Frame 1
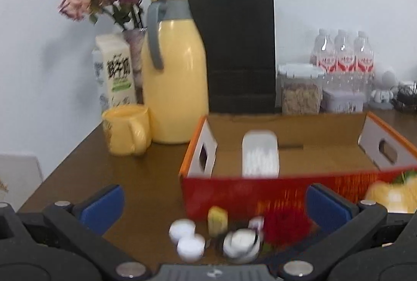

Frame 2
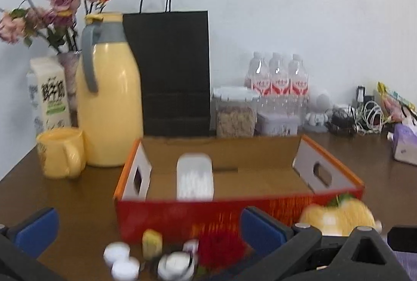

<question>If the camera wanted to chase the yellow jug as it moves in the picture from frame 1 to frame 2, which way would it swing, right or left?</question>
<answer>Left.</answer>
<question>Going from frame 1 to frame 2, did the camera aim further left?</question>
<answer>No.</answer>
